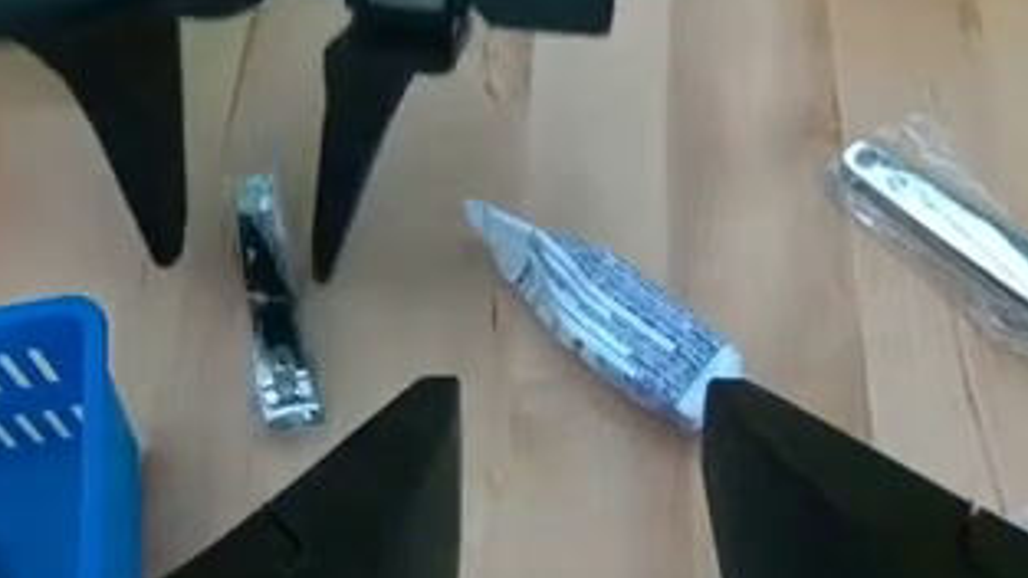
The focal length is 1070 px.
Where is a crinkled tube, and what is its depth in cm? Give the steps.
Pixel: (602, 307)
Edge pixels: (561, 343), (625, 260)
Apparent size = √((625 − 561)² + (343 − 260)²) = 105 px
Actual size ≈ 2.7 cm
Distance from the camera = focal length × actual size ÷ apparent size = 1070 × 2.7 ÷ 105 = 27.5 cm
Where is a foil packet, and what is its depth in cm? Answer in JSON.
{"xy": [977, 241], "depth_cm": 28.2}
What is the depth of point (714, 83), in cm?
32.3
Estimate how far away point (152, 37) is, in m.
0.27
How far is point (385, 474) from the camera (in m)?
0.08
